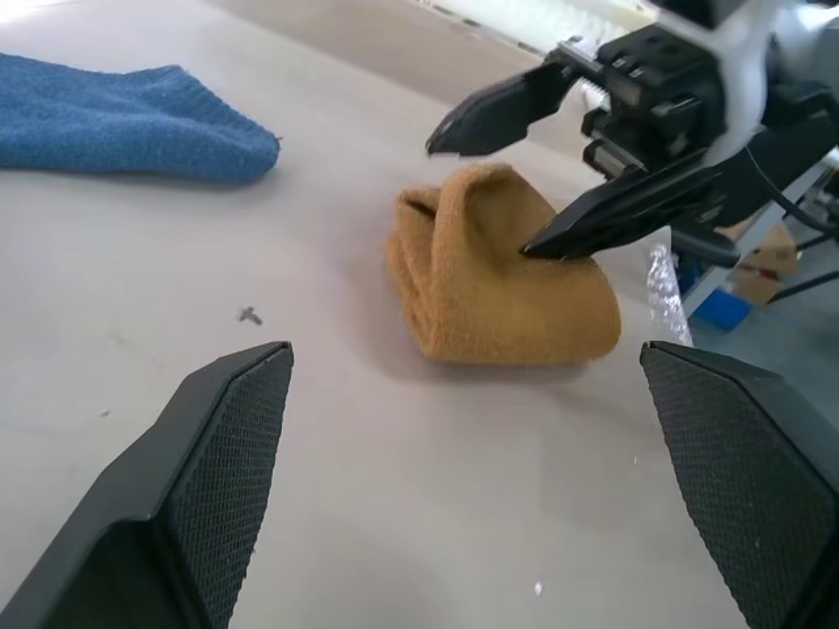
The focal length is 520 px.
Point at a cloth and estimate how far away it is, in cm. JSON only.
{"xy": [488, 304], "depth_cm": 18.2}
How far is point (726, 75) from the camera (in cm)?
18.8
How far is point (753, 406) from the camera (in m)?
0.070
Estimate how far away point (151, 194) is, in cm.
19.4
